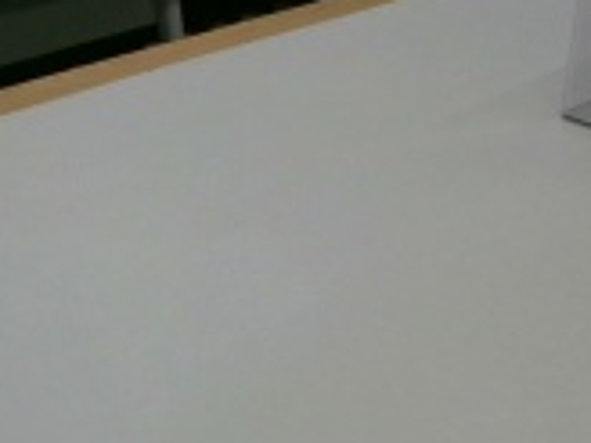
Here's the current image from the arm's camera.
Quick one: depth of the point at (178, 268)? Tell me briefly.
The z-distance from the camera to the point at (178, 268) is 0.34 m.
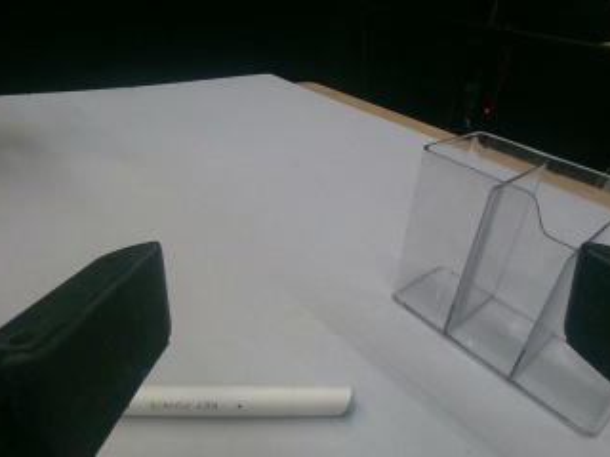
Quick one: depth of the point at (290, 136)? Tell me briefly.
The z-distance from the camera to the point at (290, 136) is 0.50 m.
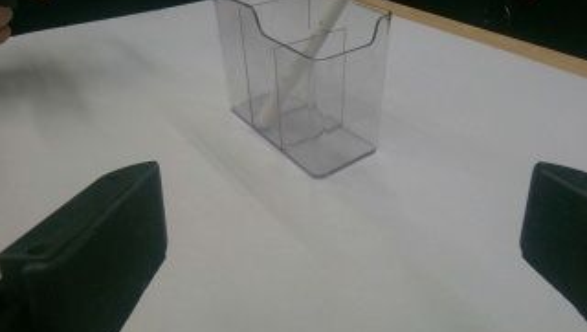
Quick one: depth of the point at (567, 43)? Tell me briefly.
The z-distance from the camera to the point at (567, 43) is 1.77 m.
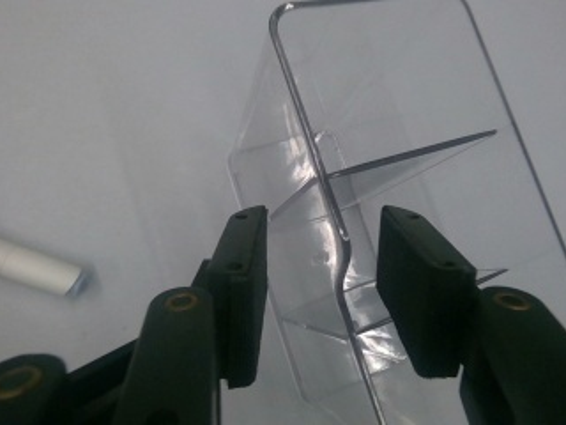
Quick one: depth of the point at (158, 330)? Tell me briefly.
The z-distance from the camera to the point at (158, 330) is 0.06 m.
